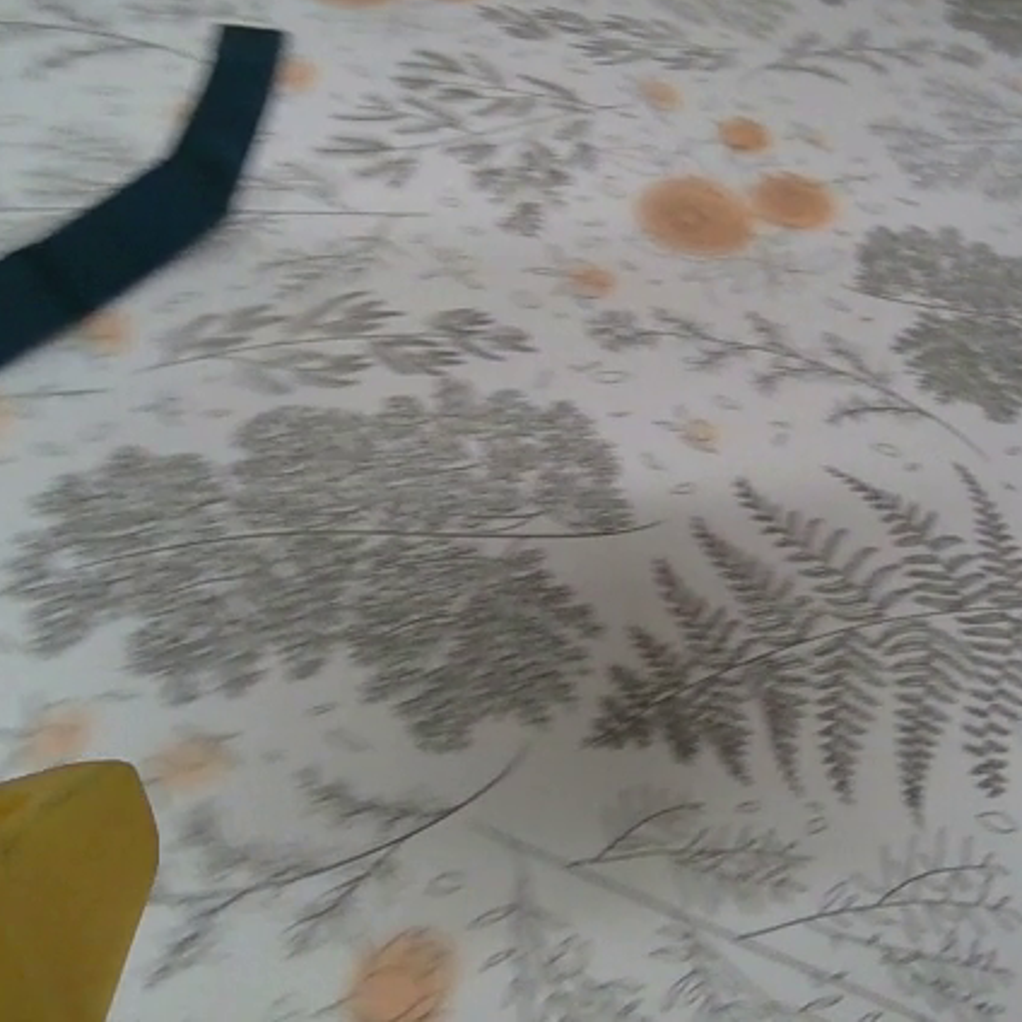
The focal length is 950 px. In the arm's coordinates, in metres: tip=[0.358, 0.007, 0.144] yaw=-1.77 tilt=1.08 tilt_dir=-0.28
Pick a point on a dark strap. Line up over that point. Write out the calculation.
Dark strap: pixel (63, 275)
Where the gripper would land: (526, 973)
Error right in the picture: about -0.139 m
Error up in the picture: about 0.168 m
Picture right, in the arm's axes = (cos(yaw), sin(yaw)) = (cos(-1.77), sin(-1.77)) = (-0.198, -0.980)
Picture up, in the arm's axes = (-sin(yaw), cos(yaw)) = (0.980, -0.198)
Move = error right * picture right + error up * picture up = -0.139 * (-0.198, -0.980) + 0.168 * (0.980, -0.198) = (0.192, 0.103) m
Goal = tip + move = (0.358, 0.007) + (0.192, 0.103) = (0.550, 0.110) m
Length of the move = sqrt(0.192^2 + 0.103^2) = 0.218 m
Lined up to begin with (within 0.02 m)? 0.218 >= 0.02, so no
